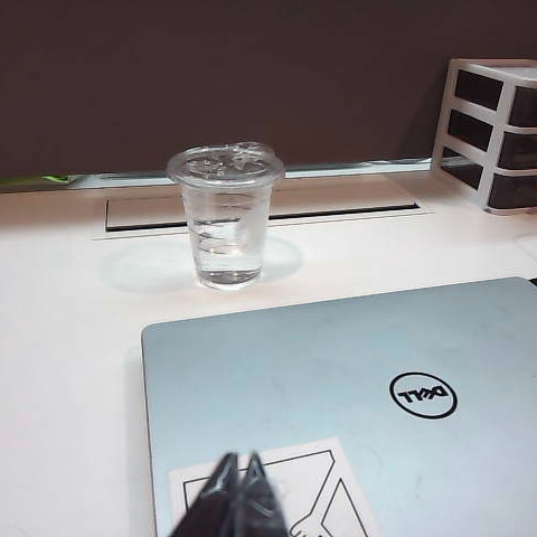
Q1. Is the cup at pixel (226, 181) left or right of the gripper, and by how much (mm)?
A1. 43 millimetres left

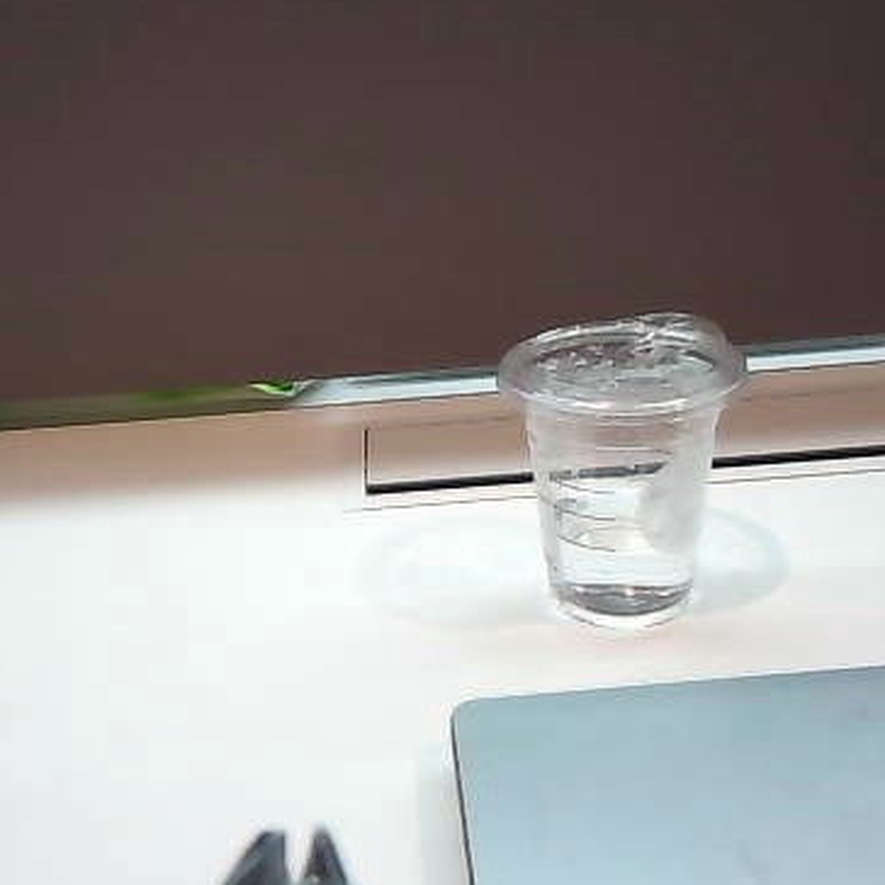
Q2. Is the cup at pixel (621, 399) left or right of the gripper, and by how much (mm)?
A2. 86 millimetres right

